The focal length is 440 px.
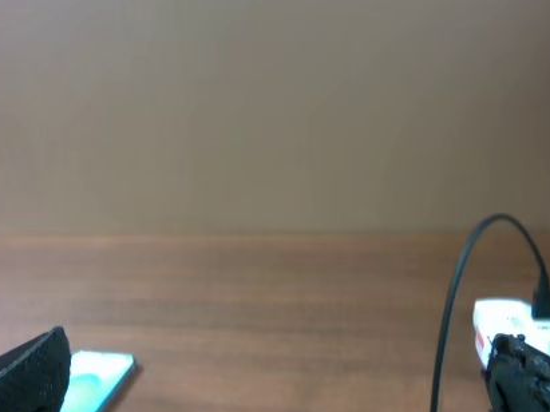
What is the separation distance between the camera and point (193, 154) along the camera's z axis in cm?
64.4

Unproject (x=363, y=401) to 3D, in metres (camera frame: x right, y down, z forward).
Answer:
(0.071, 0.157, 0.349)

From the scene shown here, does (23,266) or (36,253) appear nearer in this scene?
(23,266)

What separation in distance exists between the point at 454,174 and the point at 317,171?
19.0 centimetres

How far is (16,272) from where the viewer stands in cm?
61.8

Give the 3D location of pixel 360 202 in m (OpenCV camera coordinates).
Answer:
(0.126, -0.005, 0.634)

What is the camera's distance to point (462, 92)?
1.827 ft

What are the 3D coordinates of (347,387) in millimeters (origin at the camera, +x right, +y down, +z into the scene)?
(61, 151, 364)

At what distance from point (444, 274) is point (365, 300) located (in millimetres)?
109

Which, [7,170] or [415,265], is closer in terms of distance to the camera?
[415,265]

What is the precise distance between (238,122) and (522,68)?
376 millimetres

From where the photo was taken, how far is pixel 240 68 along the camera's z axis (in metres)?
0.587

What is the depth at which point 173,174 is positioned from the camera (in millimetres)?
661

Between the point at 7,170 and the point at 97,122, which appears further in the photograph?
the point at 7,170

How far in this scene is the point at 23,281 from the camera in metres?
0.586

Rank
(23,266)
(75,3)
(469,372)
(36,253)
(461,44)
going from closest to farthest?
1. (469,372)
2. (461,44)
3. (75,3)
4. (23,266)
5. (36,253)

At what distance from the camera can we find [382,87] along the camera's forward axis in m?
0.569

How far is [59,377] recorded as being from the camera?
0.092 meters

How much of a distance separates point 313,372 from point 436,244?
29.4 cm

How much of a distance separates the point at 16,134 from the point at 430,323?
64.9 centimetres

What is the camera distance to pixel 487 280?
1.622 ft

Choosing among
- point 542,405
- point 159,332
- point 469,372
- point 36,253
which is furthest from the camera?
point 36,253

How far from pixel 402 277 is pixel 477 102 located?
251 millimetres
